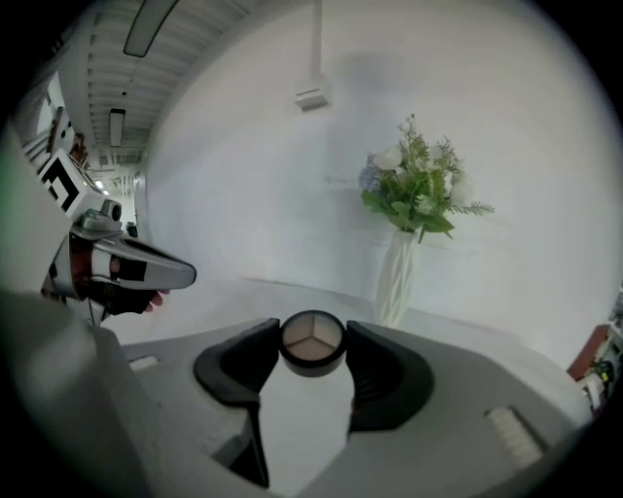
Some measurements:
Going straight from the vase located at (x=394, y=277) to the round eyeshadow compact located at (x=311, y=342) covers 207 mm.
distance from the surface at (x=435, y=181) to the surface at (x=432, y=149) is roughly 42 mm
Of the surface at (x=432, y=149) and the vase located at (x=394, y=277), the one in front from the camera's view is the surface at (x=432, y=149).
